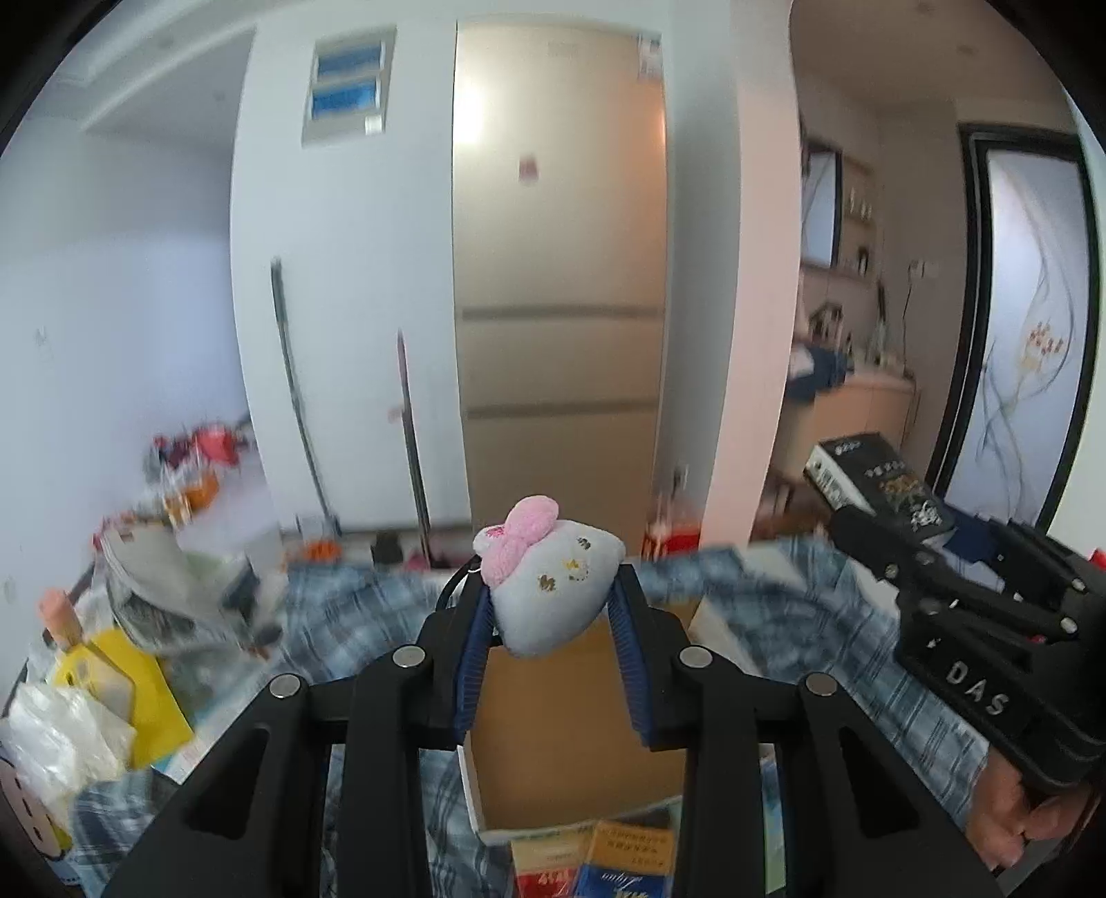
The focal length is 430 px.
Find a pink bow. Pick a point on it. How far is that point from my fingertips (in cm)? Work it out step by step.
Where the fingertips would meet: pixel (551, 576), depth ≈ 13.1 cm
Pink bow: pixel (531, 519), depth ≈ 11.4 cm
Ahead = object depth - fingertip depth = 11.4 - 13.1 = -1.7 cm
Right of the fingertips ≈ -0.5 cm
Down from the fingertips ≈ -2.0 cm
Total distance = sqrt(ahead^2 + right^2 + down^2) = sqrt((-1.7)^2 + (-0.5)^2 + (-2.0)^2) = 2.7 cm
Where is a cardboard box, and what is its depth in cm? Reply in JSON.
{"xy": [551, 753], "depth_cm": 27.9}
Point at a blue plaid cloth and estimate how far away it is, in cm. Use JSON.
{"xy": [347, 615], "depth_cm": 37.2}
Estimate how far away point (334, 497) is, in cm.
162.9
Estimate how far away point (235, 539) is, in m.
1.63
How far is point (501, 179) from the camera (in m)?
0.80
